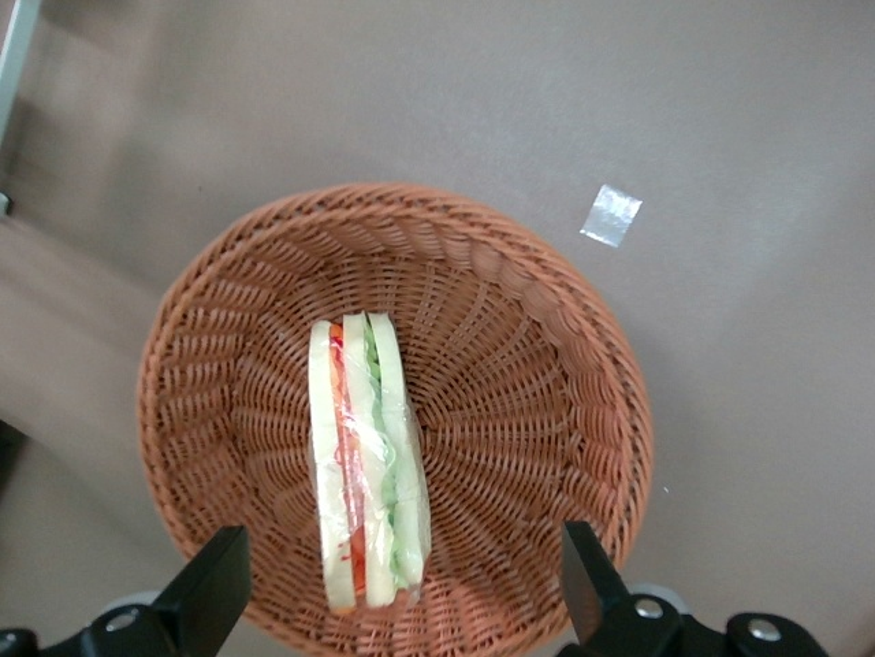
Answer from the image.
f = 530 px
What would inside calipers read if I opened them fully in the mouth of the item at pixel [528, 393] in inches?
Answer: 10.1
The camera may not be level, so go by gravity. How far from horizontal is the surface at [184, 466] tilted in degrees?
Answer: 58
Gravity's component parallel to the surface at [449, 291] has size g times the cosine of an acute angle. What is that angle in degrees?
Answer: 86
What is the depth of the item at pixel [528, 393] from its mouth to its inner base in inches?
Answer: 1.8
